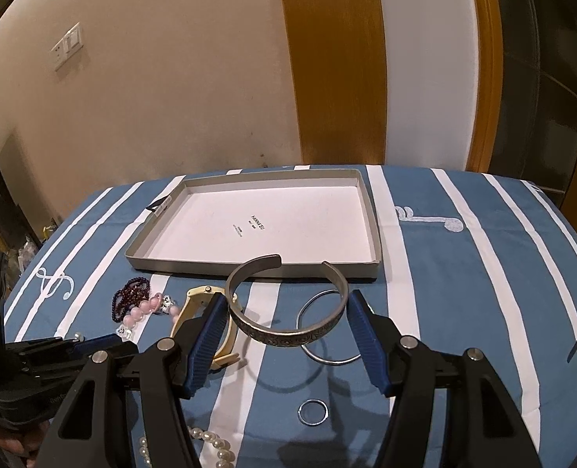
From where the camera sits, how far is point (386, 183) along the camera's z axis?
0.366 m

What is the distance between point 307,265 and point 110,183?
0.695m

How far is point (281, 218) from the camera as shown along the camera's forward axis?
31.9 cm

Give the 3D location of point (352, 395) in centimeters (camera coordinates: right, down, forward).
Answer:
(4.8, 12.1, 14.7)

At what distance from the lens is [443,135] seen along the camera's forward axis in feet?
1.243

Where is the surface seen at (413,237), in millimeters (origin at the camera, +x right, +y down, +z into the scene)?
(151, 4, 266)

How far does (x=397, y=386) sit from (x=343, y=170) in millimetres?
332

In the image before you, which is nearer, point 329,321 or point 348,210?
point 329,321

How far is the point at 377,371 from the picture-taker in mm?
66

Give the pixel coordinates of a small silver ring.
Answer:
[312, 412]

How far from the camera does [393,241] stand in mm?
265

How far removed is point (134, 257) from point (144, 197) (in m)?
0.243

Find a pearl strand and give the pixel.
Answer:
(222, 454)

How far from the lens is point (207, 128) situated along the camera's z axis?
0.457 m

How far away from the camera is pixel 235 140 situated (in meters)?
0.469

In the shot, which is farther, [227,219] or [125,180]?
[125,180]

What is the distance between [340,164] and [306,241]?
0.239 meters

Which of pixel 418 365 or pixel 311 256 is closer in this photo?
pixel 418 365

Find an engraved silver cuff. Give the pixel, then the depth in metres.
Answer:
(284, 335), 0.107 metres

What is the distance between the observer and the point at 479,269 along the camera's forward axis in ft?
0.695
